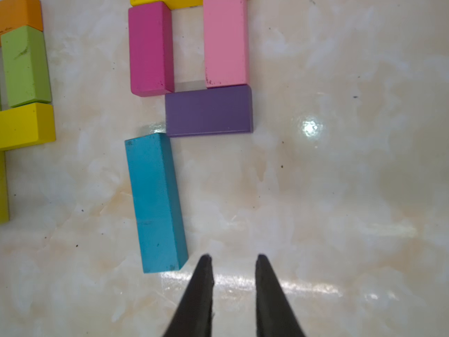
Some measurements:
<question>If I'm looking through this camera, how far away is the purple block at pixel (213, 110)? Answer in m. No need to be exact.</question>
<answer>Approximately 0.16 m</answer>
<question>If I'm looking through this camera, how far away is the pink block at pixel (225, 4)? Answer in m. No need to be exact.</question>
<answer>Approximately 0.16 m</answer>
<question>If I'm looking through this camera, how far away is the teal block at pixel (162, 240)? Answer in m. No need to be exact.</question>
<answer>Approximately 0.17 m</answer>
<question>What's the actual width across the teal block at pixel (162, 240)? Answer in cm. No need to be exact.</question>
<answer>Approximately 3 cm</answer>
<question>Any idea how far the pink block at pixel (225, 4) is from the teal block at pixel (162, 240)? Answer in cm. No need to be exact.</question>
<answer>Approximately 16 cm</answer>
